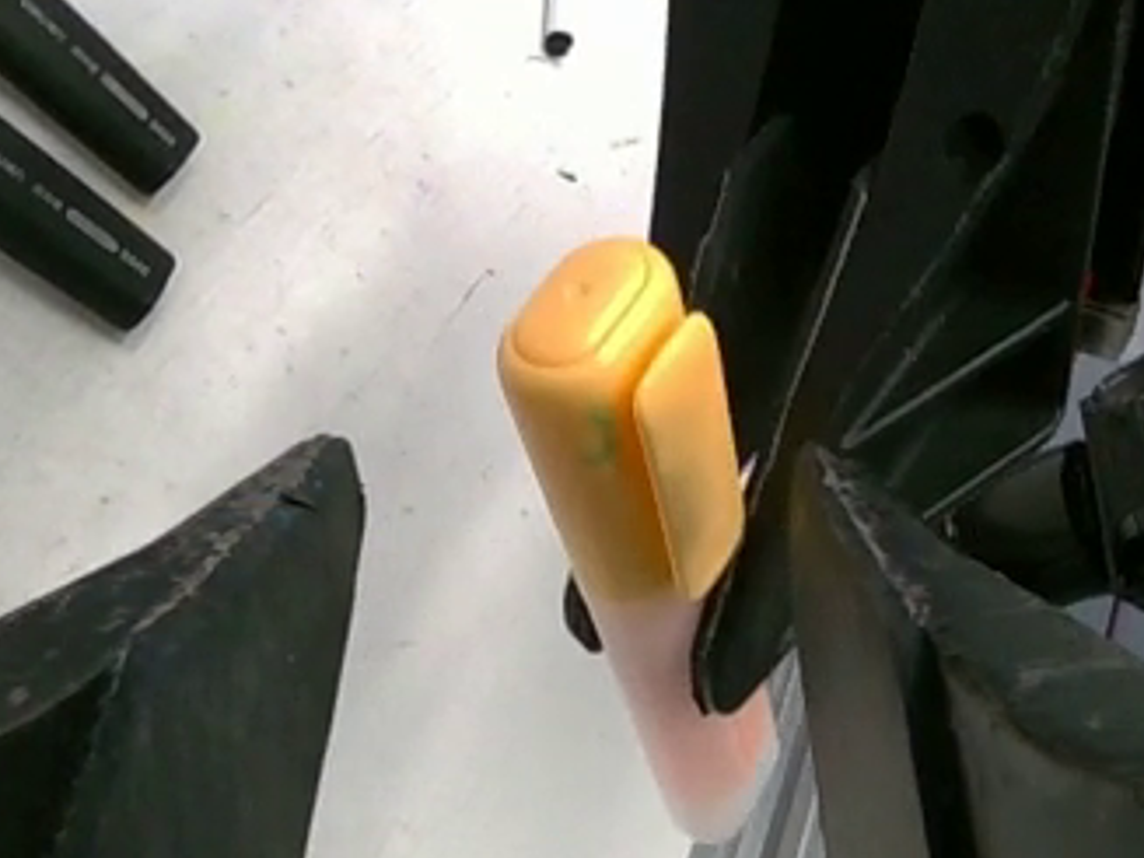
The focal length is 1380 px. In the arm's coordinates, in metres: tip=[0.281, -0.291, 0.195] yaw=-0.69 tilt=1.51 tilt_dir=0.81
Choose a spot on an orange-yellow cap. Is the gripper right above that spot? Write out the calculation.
Orange-yellow cap: pixel (617, 393)
Where the gripper would land: (568, 472)
Error right in the image ≈ -0.005 m (as if seen from straight overhead; perspective puts the point's pixel right of the landing spot)
Error up in the image ≈ 0.002 m
Image right, in the arm's axes = (cos(yaw), sin(yaw)) = (cos(-0.69), sin(-0.69)) = (0.771, -0.637)
Image up, in the arm's axes = (-sin(yaw), cos(yaw)) = (0.637, 0.771)
Move = error right * image right + error up * image up = -0.005 * (0.771, -0.637) + 0.002 * (0.637, 0.771) = (-0.003, 0.005) m
New position = tip + move = (0.281, -0.291) + (-0.003, 0.005) = (0.278, -0.286) m
Length of the move = sqrt((-0.003)^2 + 0.005^2) = 0.006 m
Lined up (within 0.02 m)? 0.006 < 0.02, so yes
